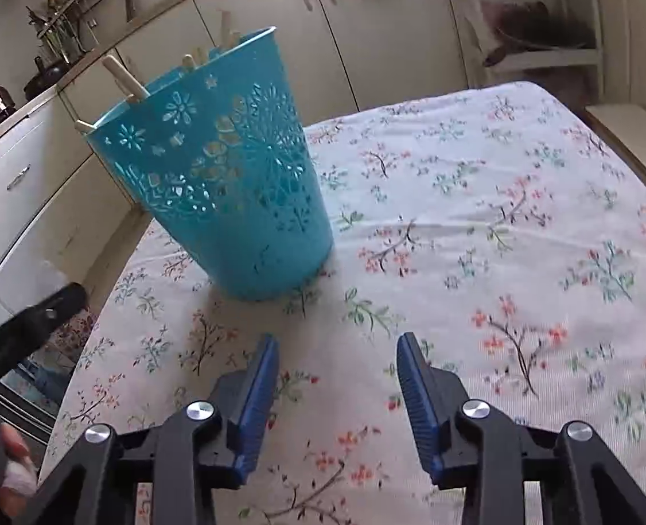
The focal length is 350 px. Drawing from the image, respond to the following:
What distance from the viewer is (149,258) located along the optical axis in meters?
0.34

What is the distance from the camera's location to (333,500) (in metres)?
0.14

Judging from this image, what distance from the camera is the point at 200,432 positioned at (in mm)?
72

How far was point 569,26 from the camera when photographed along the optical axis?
604 mm

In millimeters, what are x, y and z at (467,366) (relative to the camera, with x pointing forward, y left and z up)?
(160, -72, -52)

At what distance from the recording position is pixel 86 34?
1189 mm

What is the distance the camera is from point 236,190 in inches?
7.17

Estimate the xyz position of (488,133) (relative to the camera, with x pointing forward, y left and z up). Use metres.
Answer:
(0.293, -0.156, 0.122)

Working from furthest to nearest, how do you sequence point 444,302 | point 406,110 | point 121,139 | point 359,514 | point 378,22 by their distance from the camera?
point 378,22, point 406,110, point 444,302, point 121,139, point 359,514

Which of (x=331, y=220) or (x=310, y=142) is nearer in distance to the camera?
(x=331, y=220)

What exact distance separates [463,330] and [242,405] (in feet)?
0.43

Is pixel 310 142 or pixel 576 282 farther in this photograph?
pixel 310 142

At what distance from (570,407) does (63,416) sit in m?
0.36

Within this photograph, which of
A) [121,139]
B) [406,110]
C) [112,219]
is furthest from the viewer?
[112,219]

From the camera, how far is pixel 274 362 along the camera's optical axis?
0.11 metres

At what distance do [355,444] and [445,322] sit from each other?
0.08 metres

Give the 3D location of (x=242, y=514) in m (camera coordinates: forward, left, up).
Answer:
(0.141, 0.042, -0.126)

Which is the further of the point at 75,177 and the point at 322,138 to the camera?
the point at 75,177

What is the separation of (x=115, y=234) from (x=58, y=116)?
0.59 metres

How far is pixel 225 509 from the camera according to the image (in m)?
0.14

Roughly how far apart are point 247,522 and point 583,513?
15.4 centimetres

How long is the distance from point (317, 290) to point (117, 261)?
1.37 meters

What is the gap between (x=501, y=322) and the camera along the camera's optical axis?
17.0cm
